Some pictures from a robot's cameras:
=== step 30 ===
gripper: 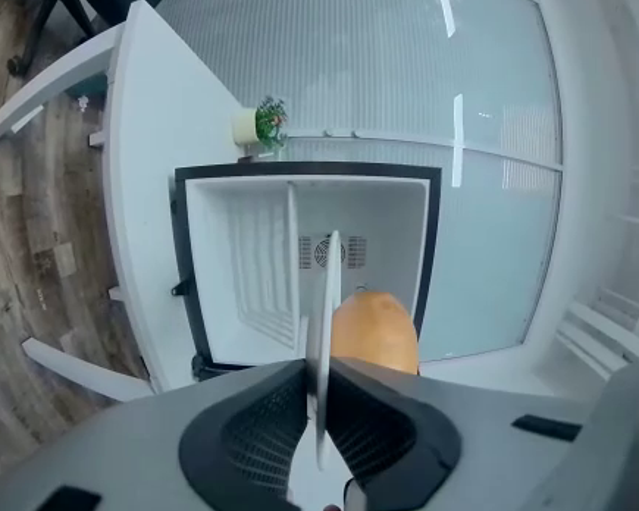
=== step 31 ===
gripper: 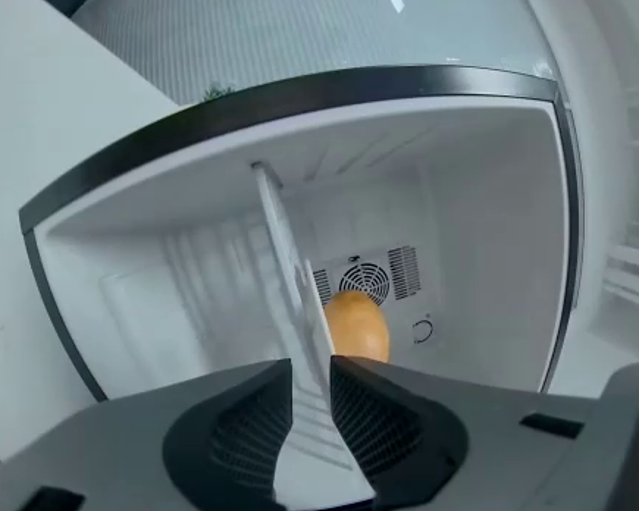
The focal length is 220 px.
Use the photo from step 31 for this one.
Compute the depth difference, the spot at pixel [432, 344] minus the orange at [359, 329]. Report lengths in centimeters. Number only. 19.8
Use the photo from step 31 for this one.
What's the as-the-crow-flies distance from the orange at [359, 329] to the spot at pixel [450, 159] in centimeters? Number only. 23.4
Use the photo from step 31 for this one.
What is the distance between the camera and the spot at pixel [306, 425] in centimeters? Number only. 29.5
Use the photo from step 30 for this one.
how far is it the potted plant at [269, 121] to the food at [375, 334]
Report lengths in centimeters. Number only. 72.2
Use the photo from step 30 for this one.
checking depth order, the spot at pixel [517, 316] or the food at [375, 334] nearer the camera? food at [375, 334]
